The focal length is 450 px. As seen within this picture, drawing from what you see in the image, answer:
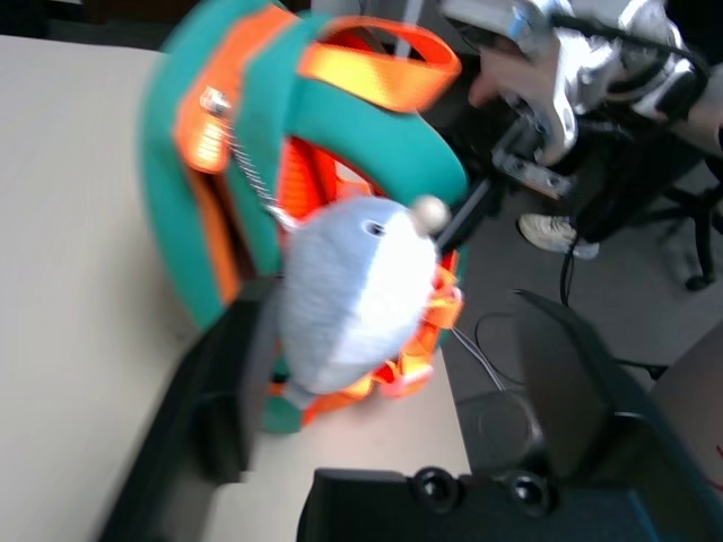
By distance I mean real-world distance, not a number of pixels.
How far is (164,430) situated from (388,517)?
0.126 ft

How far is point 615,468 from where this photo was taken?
8.3 cm

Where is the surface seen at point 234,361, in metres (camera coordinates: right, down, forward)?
(-0.025, 0.017, 0.088)

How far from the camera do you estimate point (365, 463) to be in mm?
328

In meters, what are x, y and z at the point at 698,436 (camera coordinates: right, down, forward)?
(0.210, 0.102, 0.276)

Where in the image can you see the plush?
[349, 295]

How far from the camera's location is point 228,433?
0.085 metres

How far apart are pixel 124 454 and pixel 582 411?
0.321m

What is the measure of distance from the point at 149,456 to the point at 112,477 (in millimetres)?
291

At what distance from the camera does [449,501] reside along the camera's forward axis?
61 millimetres

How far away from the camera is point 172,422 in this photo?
2.90 inches

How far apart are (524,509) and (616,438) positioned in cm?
3.1

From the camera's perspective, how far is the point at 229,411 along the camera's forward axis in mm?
82

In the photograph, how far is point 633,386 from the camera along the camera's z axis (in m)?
0.084

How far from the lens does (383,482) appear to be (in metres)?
0.063
